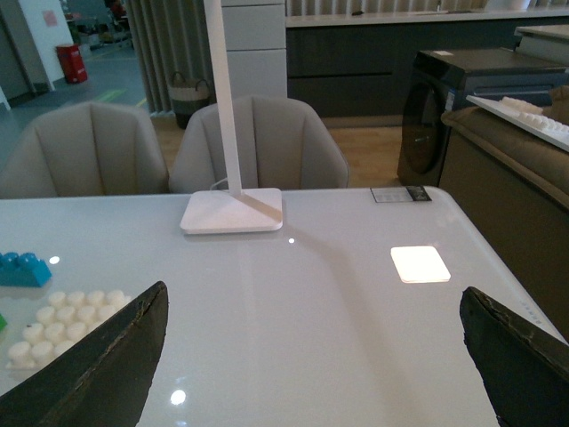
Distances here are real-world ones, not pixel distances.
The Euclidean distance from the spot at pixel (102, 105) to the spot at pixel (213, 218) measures 57 cm.
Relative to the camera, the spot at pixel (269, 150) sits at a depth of 107 cm.
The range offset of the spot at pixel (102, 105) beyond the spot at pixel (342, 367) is 56 cm.
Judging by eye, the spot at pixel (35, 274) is 61 cm from the camera.
